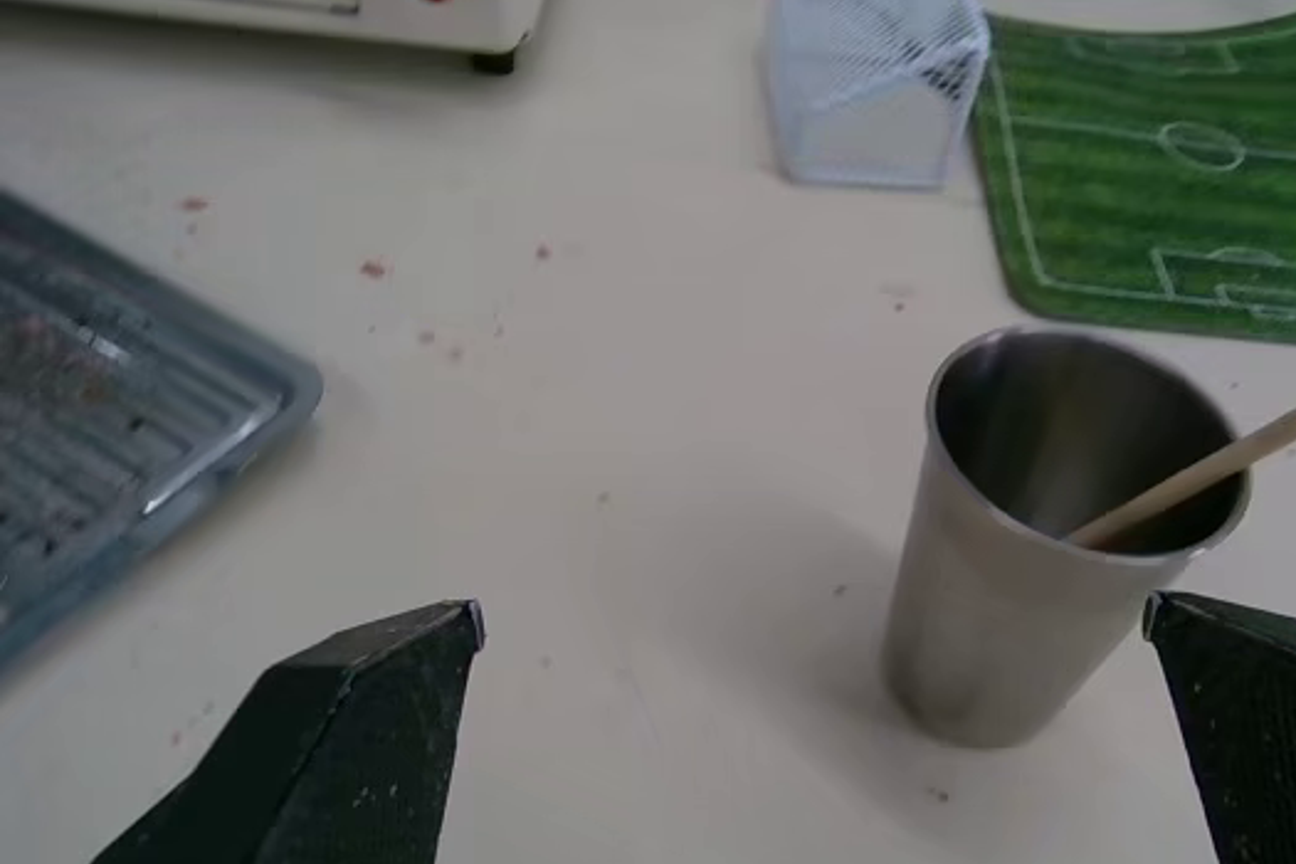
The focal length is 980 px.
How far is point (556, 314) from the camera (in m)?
0.34
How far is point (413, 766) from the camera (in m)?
0.09
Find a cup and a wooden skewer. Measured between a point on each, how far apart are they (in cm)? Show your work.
Cup: pixel (1038, 551), depth: about 19.2 cm
Wooden skewer: pixel (1235, 462), depth: about 19.2 cm
Gap across the image: about 4.3 cm
Depth gap = 19.2 - 19.2 = 0.0 cm
Distance = sqrt(gap across the image^2 + depth gap^2) = sqrt(4.3^2 + 0.0^2) = 4.3 cm
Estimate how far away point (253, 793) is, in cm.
6.4
